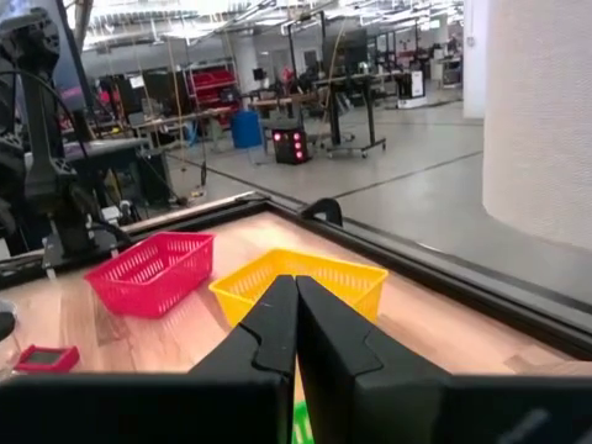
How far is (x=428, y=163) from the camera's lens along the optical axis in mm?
4505

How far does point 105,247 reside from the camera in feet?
2.22

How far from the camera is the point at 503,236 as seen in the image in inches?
105.22

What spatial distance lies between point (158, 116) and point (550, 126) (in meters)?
5.12

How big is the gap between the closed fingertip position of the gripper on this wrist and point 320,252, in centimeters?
49.7

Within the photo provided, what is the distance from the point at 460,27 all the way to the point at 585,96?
6.05 meters

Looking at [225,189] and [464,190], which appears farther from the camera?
[225,189]

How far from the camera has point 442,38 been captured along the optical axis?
17.617 ft

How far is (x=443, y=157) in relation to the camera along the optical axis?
4.62m

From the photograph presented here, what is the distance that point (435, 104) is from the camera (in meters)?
5.78

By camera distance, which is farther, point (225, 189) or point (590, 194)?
point (225, 189)

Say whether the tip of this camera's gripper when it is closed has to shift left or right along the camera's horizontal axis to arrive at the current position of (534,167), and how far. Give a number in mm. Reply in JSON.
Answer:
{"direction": "right", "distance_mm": 97}

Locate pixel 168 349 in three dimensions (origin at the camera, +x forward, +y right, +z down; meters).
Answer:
(0.415, -0.137, 0.137)

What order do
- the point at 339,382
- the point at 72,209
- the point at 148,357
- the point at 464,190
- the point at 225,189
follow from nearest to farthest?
the point at 339,382, the point at 148,357, the point at 72,209, the point at 464,190, the point at 225,189

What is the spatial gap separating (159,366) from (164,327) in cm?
7.4

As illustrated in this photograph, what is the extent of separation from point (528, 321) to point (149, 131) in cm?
501.5

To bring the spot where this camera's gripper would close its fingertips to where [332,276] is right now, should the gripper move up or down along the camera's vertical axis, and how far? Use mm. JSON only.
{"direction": "down", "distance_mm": 41}

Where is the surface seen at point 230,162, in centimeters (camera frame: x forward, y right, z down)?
(539.9, -90.7, -80.9)

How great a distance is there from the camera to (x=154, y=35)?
4.57 metres

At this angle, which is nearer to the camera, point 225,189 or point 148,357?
point 148,357

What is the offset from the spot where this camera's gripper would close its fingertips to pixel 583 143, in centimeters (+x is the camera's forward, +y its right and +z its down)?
(4.2, 10.2, -4.7)

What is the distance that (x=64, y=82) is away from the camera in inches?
38.80

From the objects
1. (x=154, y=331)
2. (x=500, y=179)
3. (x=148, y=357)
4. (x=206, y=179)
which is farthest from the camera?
(x=206, y=179)

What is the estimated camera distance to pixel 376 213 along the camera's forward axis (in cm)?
333.7

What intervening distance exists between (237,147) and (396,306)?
544.0cm

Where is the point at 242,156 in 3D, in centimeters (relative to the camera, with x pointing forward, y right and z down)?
(562.0, -76.8, -92.7)

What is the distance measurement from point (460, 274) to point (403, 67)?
17.726ft
